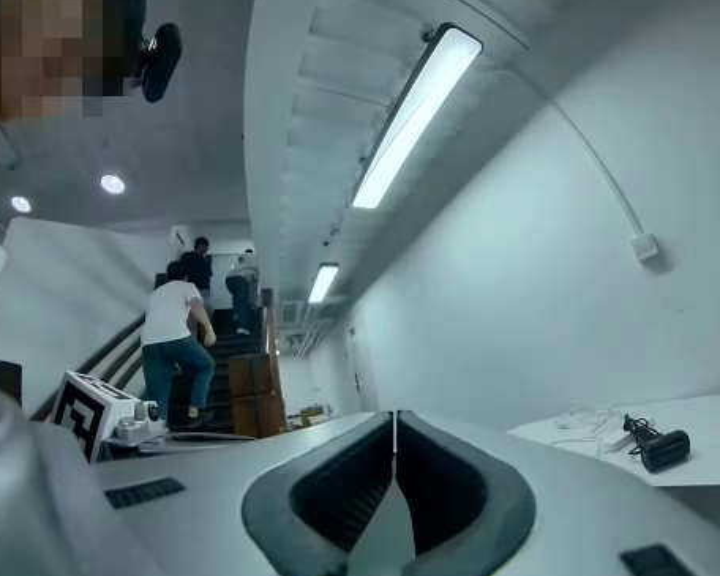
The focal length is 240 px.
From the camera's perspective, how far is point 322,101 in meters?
1.164

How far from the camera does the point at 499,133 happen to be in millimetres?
1085

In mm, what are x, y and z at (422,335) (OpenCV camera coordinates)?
(521, 401, 1932)

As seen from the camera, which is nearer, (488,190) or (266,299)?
(488,190)

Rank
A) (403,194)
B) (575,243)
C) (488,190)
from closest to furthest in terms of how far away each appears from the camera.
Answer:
(575,243) < (488,190) < (403,194)

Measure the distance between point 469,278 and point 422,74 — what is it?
1134mm

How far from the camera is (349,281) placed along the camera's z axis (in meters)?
3.590

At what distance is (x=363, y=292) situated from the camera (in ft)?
10.245

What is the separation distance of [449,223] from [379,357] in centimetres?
180.4

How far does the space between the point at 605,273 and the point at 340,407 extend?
4673mm

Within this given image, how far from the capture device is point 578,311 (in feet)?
2.538

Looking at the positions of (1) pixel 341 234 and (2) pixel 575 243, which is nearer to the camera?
(2) pixel 575 243

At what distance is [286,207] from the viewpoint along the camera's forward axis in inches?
76.46

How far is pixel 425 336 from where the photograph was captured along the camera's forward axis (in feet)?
6.171

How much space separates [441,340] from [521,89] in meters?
1.709

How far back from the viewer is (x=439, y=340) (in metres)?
1.713

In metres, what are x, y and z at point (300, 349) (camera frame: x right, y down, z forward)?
(-1.208, 1.232, 4.722)

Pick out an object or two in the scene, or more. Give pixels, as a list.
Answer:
- hair dryer (659, 448)
